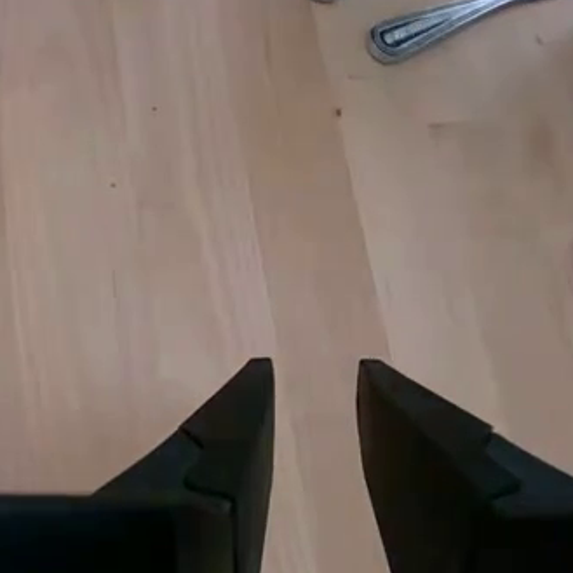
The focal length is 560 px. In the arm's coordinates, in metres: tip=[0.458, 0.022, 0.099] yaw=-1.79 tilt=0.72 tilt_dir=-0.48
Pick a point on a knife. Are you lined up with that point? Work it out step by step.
Knife: at (406, 33)
Spot straight below the gripper: (228, 418)
Offset right in the image: about 0.083 m
Offset up in the image: about 0.188 m
Image right, in the arm's axes = (cos(yaw), sin(yaw)) = (cos(-1.79), sin(-1.79)) = (-0.217, -0.976)
Image up, in the arm's axes = (-sin(yaw), cos(yaw)) = (0.976, -0.217)
Move = offset right * image right + offset up * image up = 0.083 * (-0.217, -0.976) + 0.188 * (0.976, -0.217) = (0.165, -0.122) m
Target = tip + move = (0.458, 0.022) + (0.165, -0.122) = (0.623, -0.100) m
Distance to move = sqrt(0.165^2 + (-0.122)^2) = 0.205 m
Lined up (within 0.02 m)? 0.205 >= 0.02, so no
